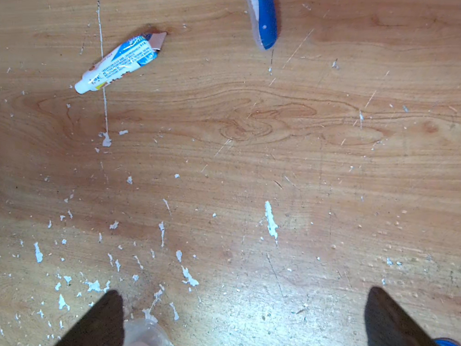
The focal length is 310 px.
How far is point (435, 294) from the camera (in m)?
0.215
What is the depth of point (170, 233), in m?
0.277
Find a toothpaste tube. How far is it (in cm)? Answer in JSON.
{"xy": [135, 53], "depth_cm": 27.0}
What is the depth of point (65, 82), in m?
0.315
